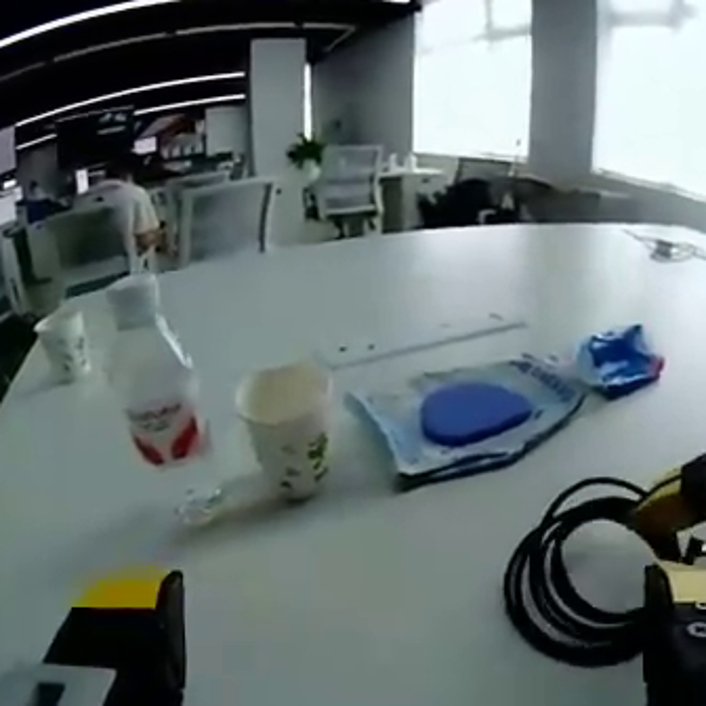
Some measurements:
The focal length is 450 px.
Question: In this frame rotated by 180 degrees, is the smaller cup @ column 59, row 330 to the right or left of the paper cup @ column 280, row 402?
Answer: Right.

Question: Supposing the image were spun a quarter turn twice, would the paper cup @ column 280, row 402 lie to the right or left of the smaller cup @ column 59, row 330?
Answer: Left.

